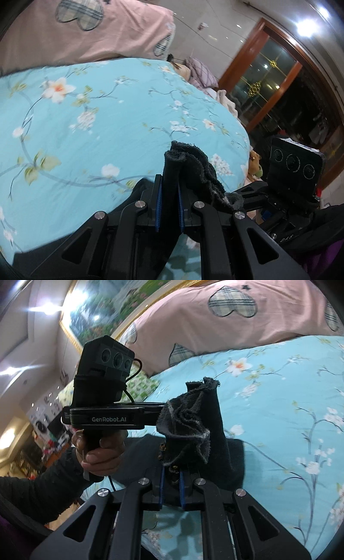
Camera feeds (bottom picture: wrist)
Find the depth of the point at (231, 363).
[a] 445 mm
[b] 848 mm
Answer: a
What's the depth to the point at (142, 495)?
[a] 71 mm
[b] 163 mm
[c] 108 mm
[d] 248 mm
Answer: a
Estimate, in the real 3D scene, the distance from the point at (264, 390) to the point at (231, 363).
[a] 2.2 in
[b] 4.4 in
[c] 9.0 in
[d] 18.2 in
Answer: c
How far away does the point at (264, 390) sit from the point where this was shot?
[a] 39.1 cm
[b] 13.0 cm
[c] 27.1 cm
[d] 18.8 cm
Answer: c
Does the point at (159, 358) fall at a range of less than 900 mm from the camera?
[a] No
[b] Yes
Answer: b
